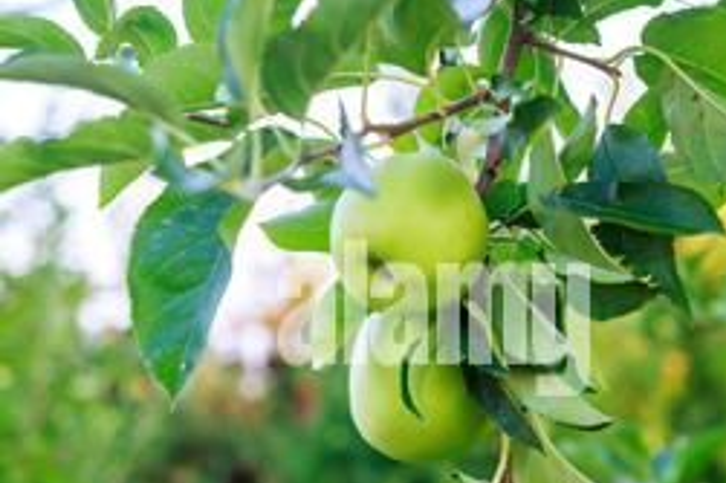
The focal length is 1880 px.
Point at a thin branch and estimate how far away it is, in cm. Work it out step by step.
Location: (429, 117)
Opposite edges: (363, 134), (493, 93)
Apparent size = sqrt((493 - 363)^2 + (134 - 93)^2) = 136 px
Physical size: about 5.7 cm
Depth = focal length * physical size / apparent size = 1880 * 5.7 / 136 = 78.8 cm
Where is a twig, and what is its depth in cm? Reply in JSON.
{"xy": [507, 73], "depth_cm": 80.3}
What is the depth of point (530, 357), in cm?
78.7
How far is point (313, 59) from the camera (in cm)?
68.2
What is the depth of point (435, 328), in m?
0.81
